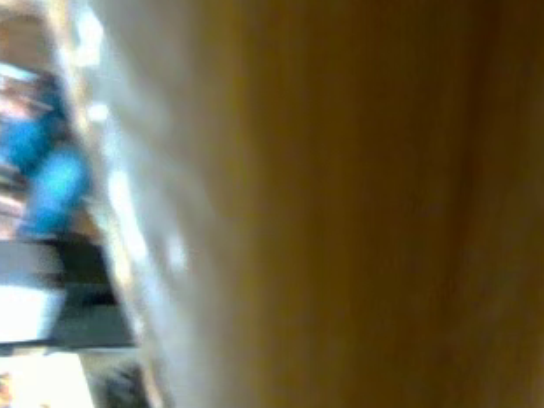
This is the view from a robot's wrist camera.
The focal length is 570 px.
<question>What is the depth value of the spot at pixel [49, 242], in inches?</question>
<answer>about 17.7 in</answer>
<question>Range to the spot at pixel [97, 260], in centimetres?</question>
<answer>about 45.6 cm</answer>
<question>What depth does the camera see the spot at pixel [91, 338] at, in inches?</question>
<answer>about 18.5 in</answer>
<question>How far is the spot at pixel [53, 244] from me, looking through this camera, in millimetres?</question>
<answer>about 449 mm</answer>
